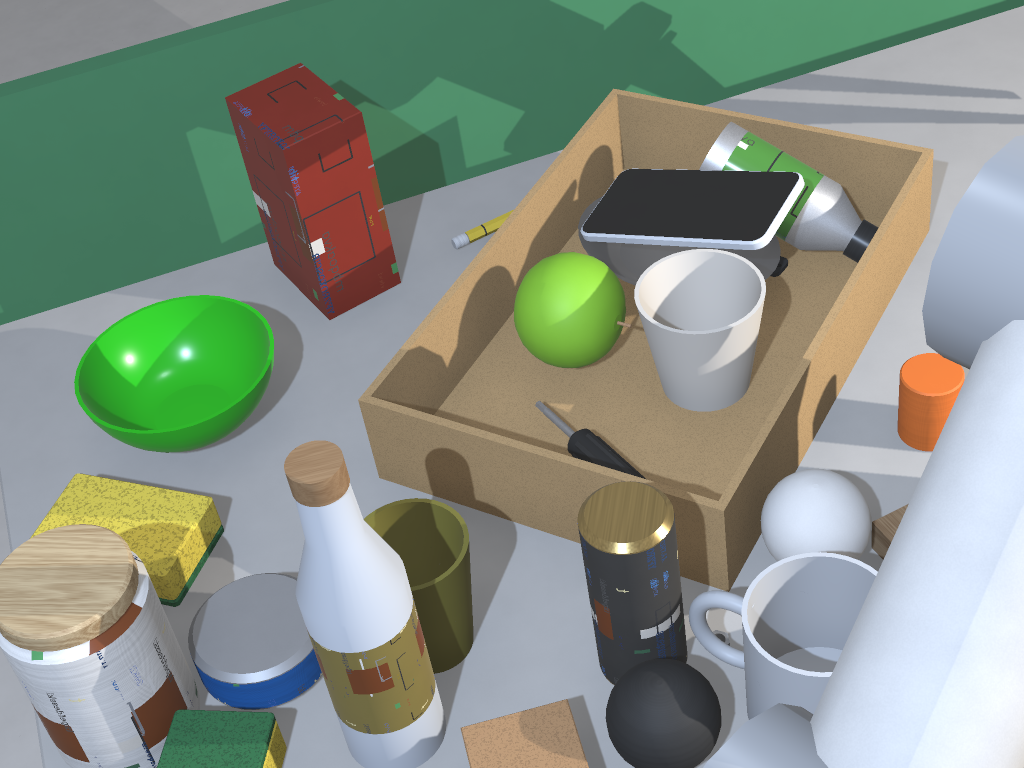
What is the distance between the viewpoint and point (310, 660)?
3.231 feet

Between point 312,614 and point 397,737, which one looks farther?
point 397,737

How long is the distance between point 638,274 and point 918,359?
23.1 cm

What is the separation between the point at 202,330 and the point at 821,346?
46.1 centimetres

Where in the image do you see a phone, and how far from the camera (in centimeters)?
(694, 208), 116.4 centimeters

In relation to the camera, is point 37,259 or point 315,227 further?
point 37,259

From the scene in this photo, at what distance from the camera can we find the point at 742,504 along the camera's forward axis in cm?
99.1

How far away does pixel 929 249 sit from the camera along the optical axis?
122.2 cm

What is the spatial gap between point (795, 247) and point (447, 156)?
0.343 m

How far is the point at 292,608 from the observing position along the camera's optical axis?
1.003 meters

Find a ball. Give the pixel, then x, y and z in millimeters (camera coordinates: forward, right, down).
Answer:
(815, 516), at (968, 180, 78)

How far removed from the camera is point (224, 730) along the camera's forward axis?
3.091 feet

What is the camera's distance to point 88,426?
120.2 cm

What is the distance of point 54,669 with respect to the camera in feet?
2.920

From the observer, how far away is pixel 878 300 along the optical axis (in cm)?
115.6

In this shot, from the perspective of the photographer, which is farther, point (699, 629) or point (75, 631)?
point (699, 629)

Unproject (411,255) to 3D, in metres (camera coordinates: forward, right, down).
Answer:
(1.299, -0.080, -0.102)

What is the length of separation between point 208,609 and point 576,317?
31.5 centimetres

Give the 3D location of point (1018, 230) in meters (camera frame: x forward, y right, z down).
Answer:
(0.611, 0.189, -0.057)
